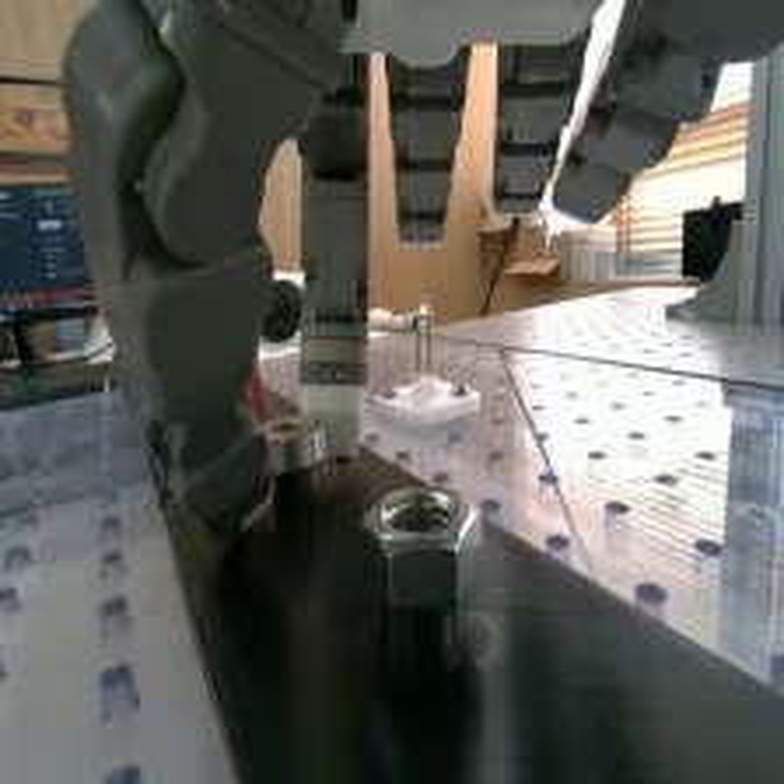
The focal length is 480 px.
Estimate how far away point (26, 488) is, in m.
0.19
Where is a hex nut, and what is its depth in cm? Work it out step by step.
Pixel: (421, 544)
Edge pixels: (369, 547), (481, 547)
Size in the image = 481 - 369 = 112 px
Real size ≈ 1.9 cm
Depth = focal length · real size / size in the image = 480 · 1.9 / 112 = 8.1 cm
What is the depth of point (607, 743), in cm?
6.6
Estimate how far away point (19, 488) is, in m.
0.19
